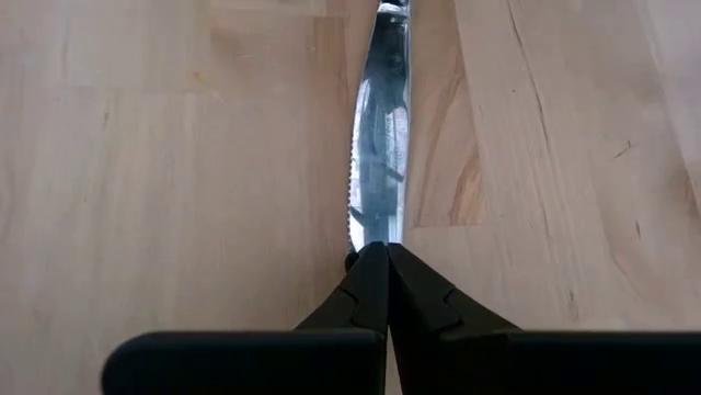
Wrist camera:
The spot at pixel 417,266 or the spot at pixel 446,244, which one's closer? Reply in plain English.
The closer one is the spot at pixel 417,266.
Estimate depth: the spot at pixel 243,34. Reply in plain English.
The camera is 13.3 centimeters from the spot at pixel 243,34.
whats closer to the camera the spot at pixel 303,351 or the spot at pixel 163,51
Reply in plain English.
Closer: the spot at pixel 303,351
What's the depth of the spot at pixel 280,105 in this frame? Reply in plain English.
That's 13.1 centimeters.
